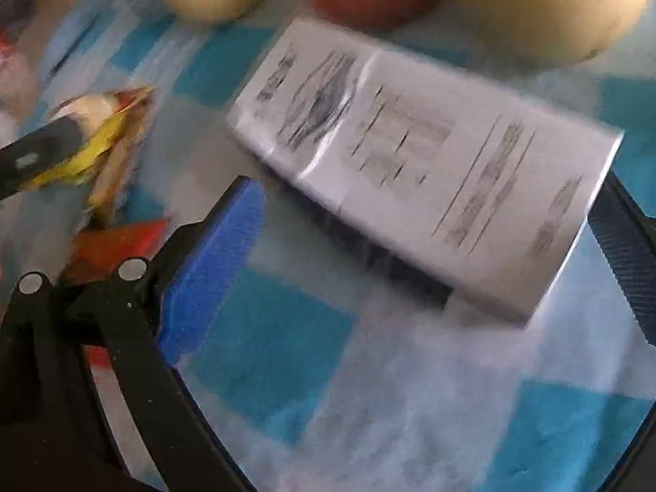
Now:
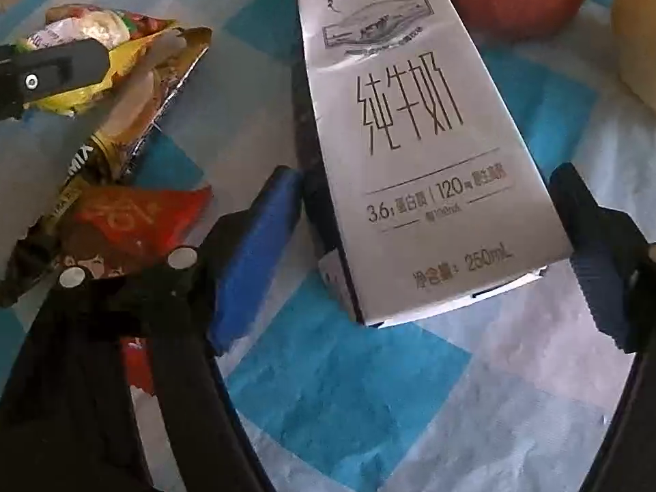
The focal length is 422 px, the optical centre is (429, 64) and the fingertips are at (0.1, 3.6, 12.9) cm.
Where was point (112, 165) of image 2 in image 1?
[108, 216]
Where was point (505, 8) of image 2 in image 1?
[353, 6]
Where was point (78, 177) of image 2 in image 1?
[84, 231]
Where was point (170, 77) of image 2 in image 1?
[133, 138]
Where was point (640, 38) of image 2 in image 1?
out of view
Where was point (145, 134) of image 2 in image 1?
[123, 186]
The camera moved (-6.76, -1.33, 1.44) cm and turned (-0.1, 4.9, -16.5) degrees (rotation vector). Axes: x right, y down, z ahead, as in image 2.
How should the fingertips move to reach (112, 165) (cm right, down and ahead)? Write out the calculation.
Same point in image 1: (108, 216)
Lens distortion: too large to triangulate
Depth by eye ≈ 12.4 cm
Right of the camera ≈ -12.1 cm
Down from the camera ≈ 3.9 cm
Offset = (right, down, depth) − fingertips = (-12.1, 3.9, 12.4) − (0.1, 3.6, 12.9) = (-12.2, 0.3, -0.5) cm
Would the fingertips close on that exact spot? no
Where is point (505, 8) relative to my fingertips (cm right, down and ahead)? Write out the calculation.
Same point in image 1: (353, 6)
Lens distortion: small
With the camera's turn undone = (353, 6) rotated by (0.1, -4.9, 16.5) degrees = (336, -21)
Parallax in x = 336 − 505 = -169 px
Pixels from centre = 336 − 429 = -93 px
Depth = (focal length × move right − pixels from centre × move ahead) ÷ parallax = (422 × (-6.76) − (-93) × 1.44) ÷ (-169) = (-2852.72 − (-133.92)) ÷ (-169) = -2718.8 ÷ (-169) = 16.1 cm
Right of the camera = (x − centre x) × depth ÷ focal length = (505 − 429) × 16.1 ÷ 422 = 2.9 cm
Down from the camera = (y − centre y) × depth ÷ focal length = (8 − 64) × 16.1 ÷ 422 = -2.1 cm
Offset = (right, down, depth) − fingertips = (2.9, -2.1, 16.1) − (0.1, 3.6, 12.9) = (2.8, -5.7, 3.2) cm
Would the fingertips close on that exact spot? no
